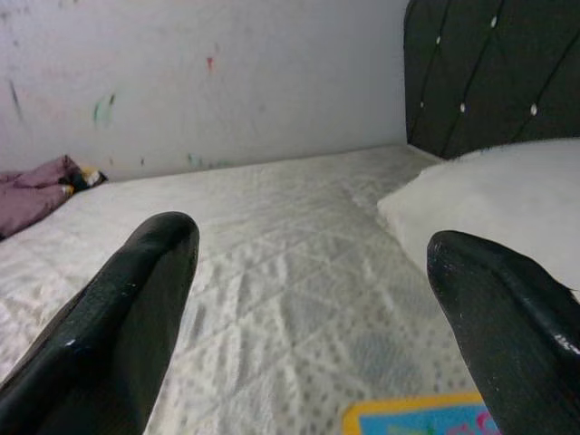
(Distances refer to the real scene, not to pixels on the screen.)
distance from the point at (212, 421) to the point at (92, 246): 612 mm
the point at (17, 101) depth (from camera): 1337 mm
real distance the point at (381, 174) to the point at (245, 256): 539 mm
sensor-to-point at (305, 268) distance: 604 mm
farther from lens, the point at (381, 174) or the point at (212, 421): the point at (381, 174)
